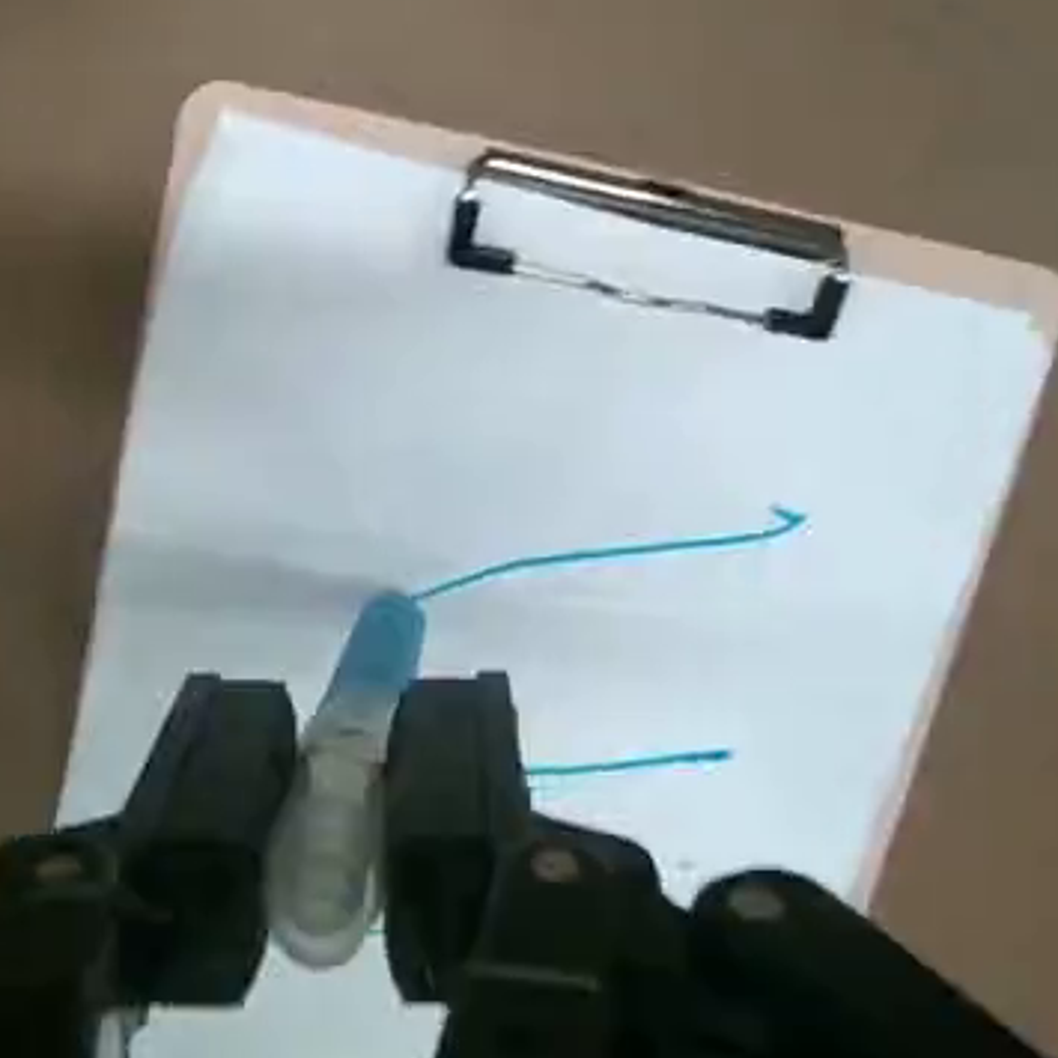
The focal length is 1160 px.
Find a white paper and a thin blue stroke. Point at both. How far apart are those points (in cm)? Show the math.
White paper: pixel (368, 418), depth ≈ 26.8 cm
Thin blue stroke: pixel (785, 520), depth ≈ 28.8 cm
Offset across the image ≈ 10.7 cm
Depth offset = 28.8 − 26.8 = 2.0 cm
Straight-line distance = √(offset across the image² + depth offset²) = √(10.7² + 2.0²) = 10.9 cm
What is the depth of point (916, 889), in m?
0.32
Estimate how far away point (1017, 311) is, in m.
0.29
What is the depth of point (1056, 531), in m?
0.30
